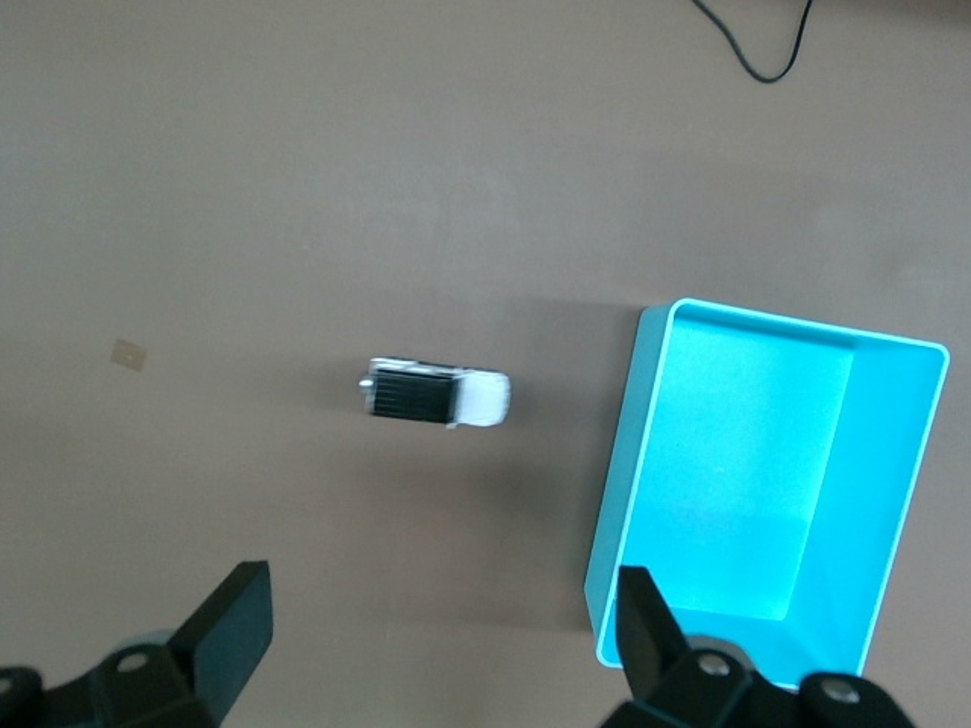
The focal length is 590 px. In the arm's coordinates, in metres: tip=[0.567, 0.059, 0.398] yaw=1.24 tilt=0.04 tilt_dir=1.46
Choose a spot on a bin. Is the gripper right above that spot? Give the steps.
Bin: pixel (622, 501)
Going straight down, the gripper lands at: (457, 393)
Gap right in the image ~ 0.140 m
Gap up in the image ~ -0.095 m
Image right, in the arm's axes = (cos(yaw), sin(yaw)) = (cos(1.24), sin(1.24)) = (0.325, 0.946)
Image up, in the arm's axes = (-sin(yaw), cos(yaw)) = (-0.946, 0.325)
Move = gap right * image right + gap up * image up = 0.140 * (0.325, 0.946) + (-0.095) * (-0.946, 0.325) = (0.135, 0.102) m
Target = tip + move = (0.567, 0.059) + (0.135, 0.102) = (0.702, 0.161) m
Distance to move = sqrt(0.135**2 + 0.102**2) = 0.169 m
Lined up (within 0.02 m)? 0.169 >= 0.02, so no
